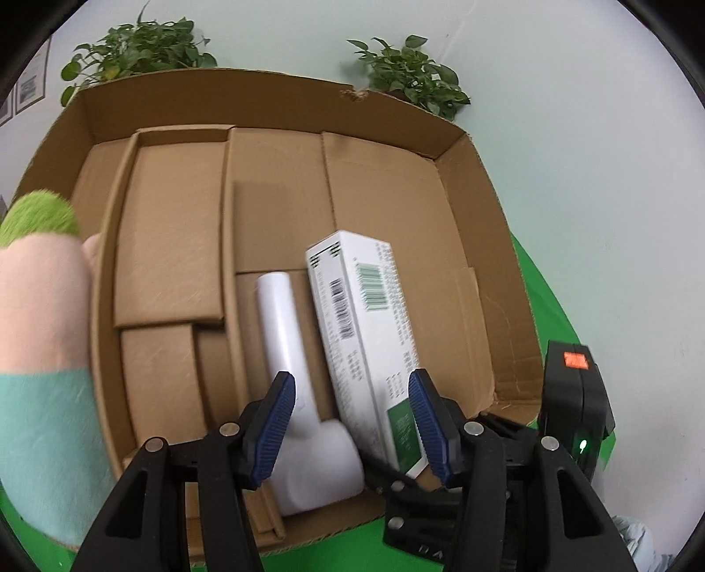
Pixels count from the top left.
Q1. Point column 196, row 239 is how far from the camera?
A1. 14.2 centimeters.

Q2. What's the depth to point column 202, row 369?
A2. 15.9 centimeters.

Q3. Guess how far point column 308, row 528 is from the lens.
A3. 12.5 centimeters.

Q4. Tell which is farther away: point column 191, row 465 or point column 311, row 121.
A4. Point column 311, row 121.

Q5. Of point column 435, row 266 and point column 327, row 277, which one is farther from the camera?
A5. Point column 435, row 266.

